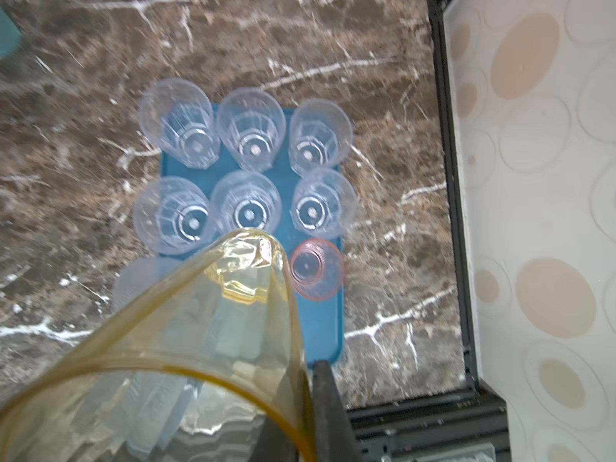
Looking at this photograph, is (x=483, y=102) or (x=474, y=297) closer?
(x=483, y=102)

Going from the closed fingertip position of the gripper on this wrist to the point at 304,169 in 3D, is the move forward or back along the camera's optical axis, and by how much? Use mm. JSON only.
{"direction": "forward", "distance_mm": 315}

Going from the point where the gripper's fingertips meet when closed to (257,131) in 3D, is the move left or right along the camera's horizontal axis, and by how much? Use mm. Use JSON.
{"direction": "left", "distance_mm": 78}

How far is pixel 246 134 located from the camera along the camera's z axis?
15.75 inches

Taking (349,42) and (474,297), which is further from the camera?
(474,297)

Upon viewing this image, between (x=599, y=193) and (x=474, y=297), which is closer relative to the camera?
(x=599, y=193)

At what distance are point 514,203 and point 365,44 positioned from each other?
357 millimetres

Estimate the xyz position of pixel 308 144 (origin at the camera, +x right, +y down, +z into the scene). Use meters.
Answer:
(0.002, -0.131, 0.420)

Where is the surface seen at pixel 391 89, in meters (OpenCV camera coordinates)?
(0.149, -0.234, 0.461)

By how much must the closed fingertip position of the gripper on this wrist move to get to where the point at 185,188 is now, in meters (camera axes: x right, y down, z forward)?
(-0.153, -0.100, 0.228)

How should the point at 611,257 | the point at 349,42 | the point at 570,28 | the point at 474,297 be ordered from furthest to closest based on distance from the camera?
the point at 474,297 → the point at 349,42 → the point at 570,28 → the point at 611,257

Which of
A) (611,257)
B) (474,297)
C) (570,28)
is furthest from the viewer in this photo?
(474,297)

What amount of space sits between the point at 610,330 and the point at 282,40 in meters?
0.59

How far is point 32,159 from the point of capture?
36.0 cm

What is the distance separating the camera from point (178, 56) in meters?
0.40

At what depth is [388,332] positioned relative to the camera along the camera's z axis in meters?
0.43

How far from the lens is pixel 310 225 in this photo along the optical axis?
0.41 m

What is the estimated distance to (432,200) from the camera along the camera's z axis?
1.506 ft

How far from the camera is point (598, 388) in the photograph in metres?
0.33

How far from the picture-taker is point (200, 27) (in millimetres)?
413

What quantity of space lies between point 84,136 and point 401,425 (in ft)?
2.10

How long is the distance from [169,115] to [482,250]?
56.1 cm

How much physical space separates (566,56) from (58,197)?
28.11 inches

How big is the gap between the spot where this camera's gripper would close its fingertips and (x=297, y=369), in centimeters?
2.8

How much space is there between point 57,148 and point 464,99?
27.30 inches

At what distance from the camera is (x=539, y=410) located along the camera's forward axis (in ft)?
1.32

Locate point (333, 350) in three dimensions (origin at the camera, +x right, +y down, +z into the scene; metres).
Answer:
(0.041, 0.175, 0.408)
